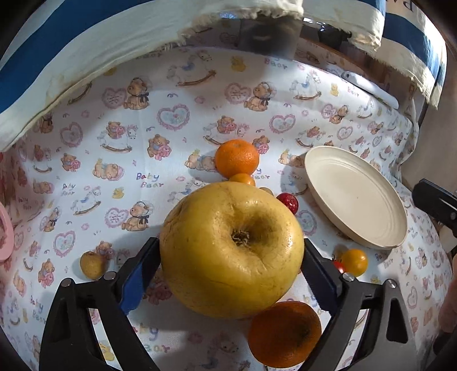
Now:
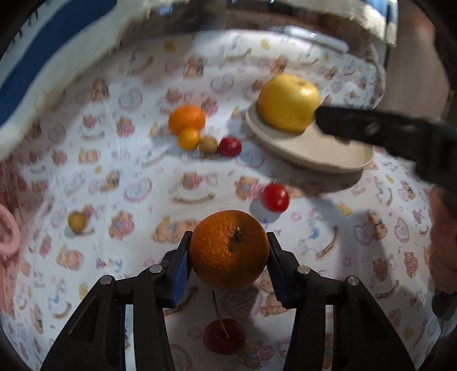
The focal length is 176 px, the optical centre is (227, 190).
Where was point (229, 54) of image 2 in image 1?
[299, 93]
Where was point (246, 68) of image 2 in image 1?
[310, 112]
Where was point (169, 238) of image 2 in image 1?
hidden
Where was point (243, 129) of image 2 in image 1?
[293, 180]
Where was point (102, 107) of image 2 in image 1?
[135, 117]
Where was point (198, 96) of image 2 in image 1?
[253, 132]
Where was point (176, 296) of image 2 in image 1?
on the gripper
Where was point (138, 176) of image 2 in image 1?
hidden
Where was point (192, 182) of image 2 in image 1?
hidden
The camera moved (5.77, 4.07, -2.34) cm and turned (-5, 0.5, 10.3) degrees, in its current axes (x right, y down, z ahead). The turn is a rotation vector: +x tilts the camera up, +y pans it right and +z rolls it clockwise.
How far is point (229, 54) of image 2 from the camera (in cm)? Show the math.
Same point in image 1: (299, 93)
Lens distortion: too large to triangulate
Depth by eye ≈ 18.5 cm
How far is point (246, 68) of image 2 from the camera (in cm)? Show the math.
Same point in image 1: (310, 112)
Lens distortion: too large to triangulate
Depth by eye ≈ 21.0 cm
